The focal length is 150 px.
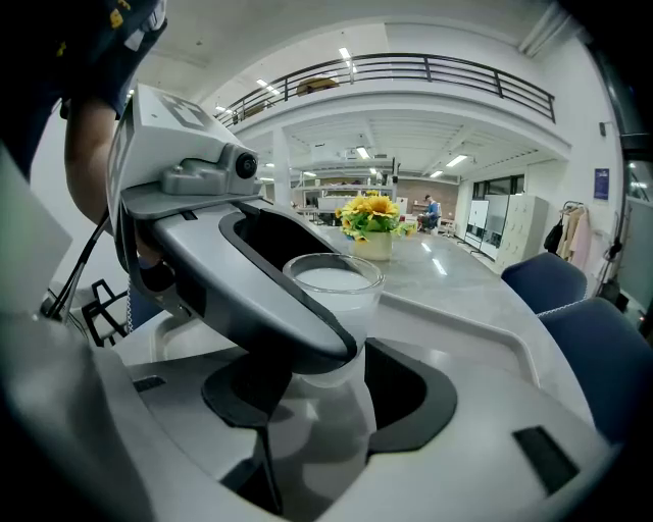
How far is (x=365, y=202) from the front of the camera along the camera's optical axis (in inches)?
14.54

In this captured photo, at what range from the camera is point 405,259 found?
42.4cm

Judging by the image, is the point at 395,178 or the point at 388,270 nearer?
the point at 388,270

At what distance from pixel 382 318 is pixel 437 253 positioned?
45.4 cm

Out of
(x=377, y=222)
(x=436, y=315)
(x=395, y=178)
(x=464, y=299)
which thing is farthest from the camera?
(x=395, y=178)

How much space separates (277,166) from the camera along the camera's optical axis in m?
2.635

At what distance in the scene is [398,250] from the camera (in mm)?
513

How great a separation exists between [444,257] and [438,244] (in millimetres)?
208

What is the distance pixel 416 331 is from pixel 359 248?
0.926ft

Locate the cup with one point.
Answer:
(333, 291)

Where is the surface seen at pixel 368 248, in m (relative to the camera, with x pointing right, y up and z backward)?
(0.108, 0.041, -0.397)

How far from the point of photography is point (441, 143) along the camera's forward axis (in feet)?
8.433

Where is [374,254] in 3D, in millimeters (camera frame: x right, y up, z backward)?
(126, 26, -402)

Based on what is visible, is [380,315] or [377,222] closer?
[380,315]

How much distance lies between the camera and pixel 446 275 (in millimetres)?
318

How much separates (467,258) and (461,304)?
35.0 centimetres

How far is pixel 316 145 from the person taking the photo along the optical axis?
7.148 ft

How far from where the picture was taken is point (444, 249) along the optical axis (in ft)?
1.753
